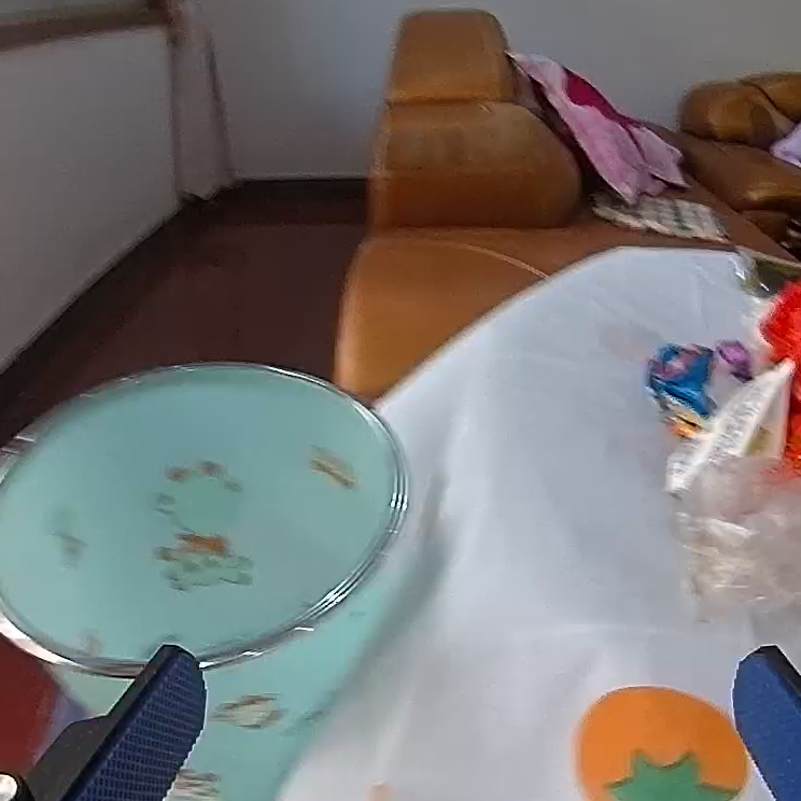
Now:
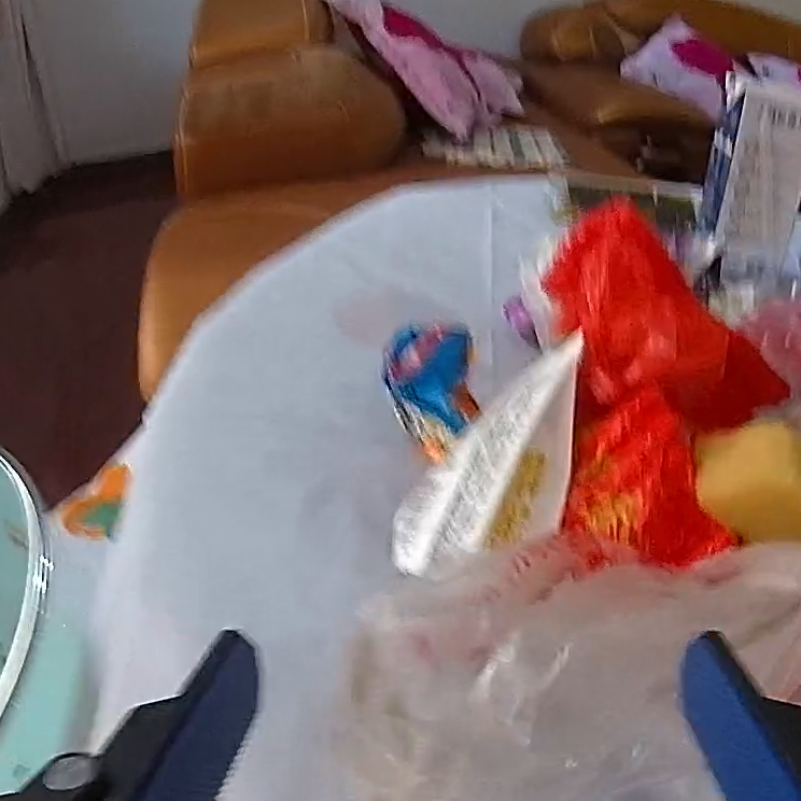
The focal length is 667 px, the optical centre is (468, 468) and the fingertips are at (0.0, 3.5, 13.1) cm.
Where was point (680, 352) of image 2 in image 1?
out of view
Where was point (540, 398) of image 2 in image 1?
[767, 394]
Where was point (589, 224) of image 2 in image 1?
[795, 290]
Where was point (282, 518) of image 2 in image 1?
[593, 454]
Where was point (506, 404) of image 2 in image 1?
[743, 398]
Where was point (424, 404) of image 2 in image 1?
[681, 396]
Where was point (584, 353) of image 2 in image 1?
[793, 371]
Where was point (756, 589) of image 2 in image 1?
out of view
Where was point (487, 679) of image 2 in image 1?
[765, 515]
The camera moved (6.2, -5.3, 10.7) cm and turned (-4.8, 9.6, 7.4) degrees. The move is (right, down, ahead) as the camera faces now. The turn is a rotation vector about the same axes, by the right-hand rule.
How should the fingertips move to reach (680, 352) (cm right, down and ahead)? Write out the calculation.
Match in image 1: out of view, so can't triangulate
Depth ≈ 19.2 cm
Right of the camera ≈ 6.4 cm
Down from the camera ≈ -3.5 cm
Offset = (right, down, depth) - fingertips = (6.4, -3.5, 19.2) - (0.0, 3.5, 13.1) = (6.4, -7.0, 6.1) cm
Between the fingers? no
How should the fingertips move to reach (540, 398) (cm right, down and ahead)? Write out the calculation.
Match in image 1: (767, 394)
Lens distortion: too large to triangulate
Depth ≈ 19.2 cm
Right of the camera = (x - centre x) × depth / focal length = (540 - 468) × 19.2 / 667 = 2.1 cm
Down from the camera = (y - centre y) × depth / focal length = (398 - 468) × 19.2 / 667 = -2.0 cm
Offset = (right, down, depth) - fingertips = (2.1, -2.0, 19.2) - (0.0, 3.5, 13.1) = (2.1, -5.5, 6.1) cm
Between the fingers? no
